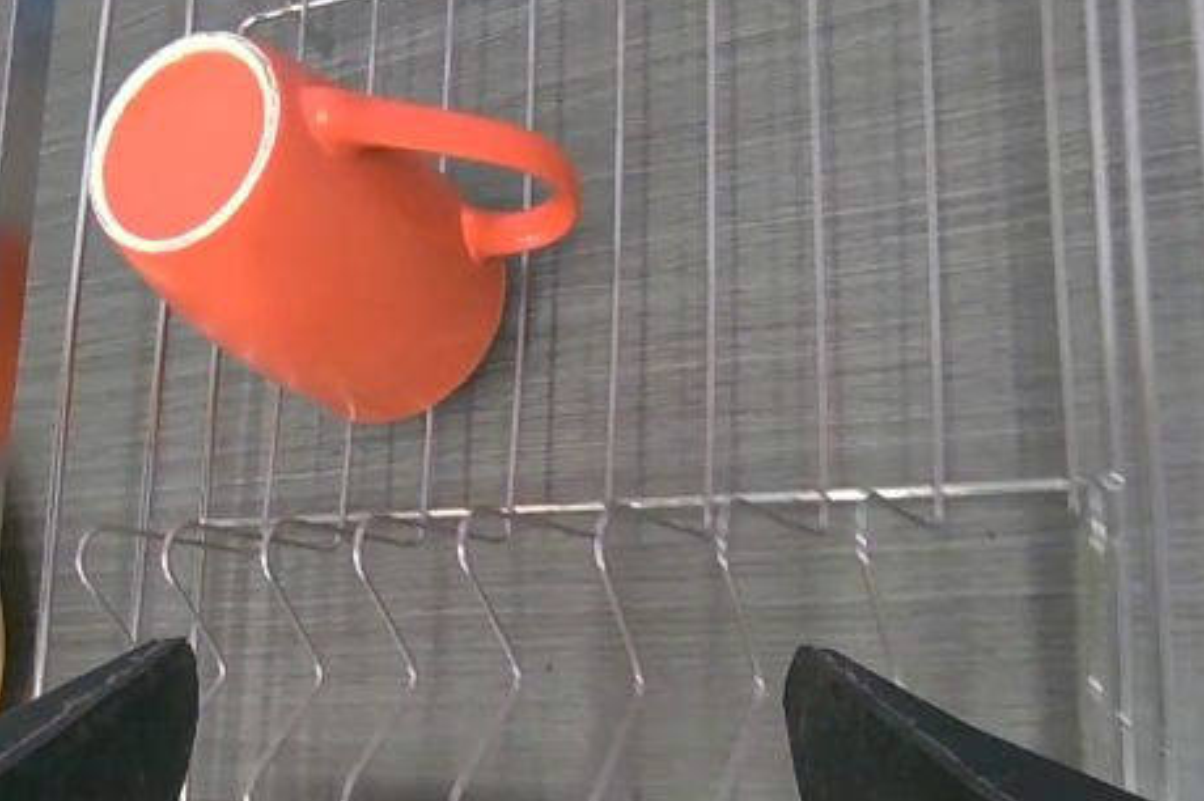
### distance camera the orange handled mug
That's 23.4 centimeters.

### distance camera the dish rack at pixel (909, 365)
That's 29.6 centimeters.

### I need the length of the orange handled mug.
12.0 centimeters end to end.

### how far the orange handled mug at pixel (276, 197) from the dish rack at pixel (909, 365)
~18.2 centimeters

